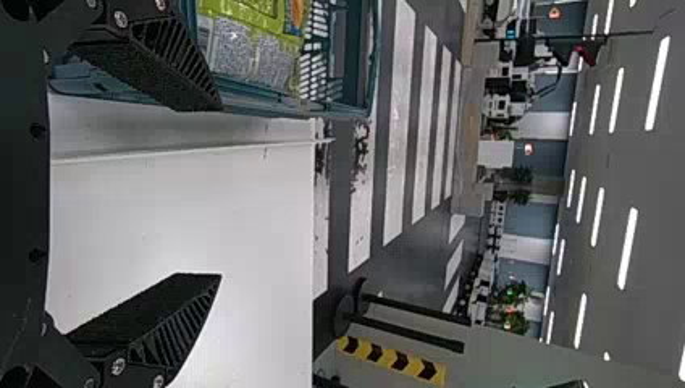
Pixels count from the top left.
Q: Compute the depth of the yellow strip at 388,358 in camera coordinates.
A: Looking through the camera, the yellow strip at 388,358 is about 2.46 meters away.
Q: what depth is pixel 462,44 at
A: The depth of pixel 462,44 is 5.74 meters.
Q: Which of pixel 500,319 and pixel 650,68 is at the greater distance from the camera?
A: Comparing pixel 650,68 and pixel 500,319, the more distant object is pixel 500,319.
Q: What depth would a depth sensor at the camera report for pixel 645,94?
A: Measured from the camera, pixel 645,94 is 5.34 meters away.
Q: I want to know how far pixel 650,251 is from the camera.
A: The camera is separated from pixel 650,251 by 4.42 meters.
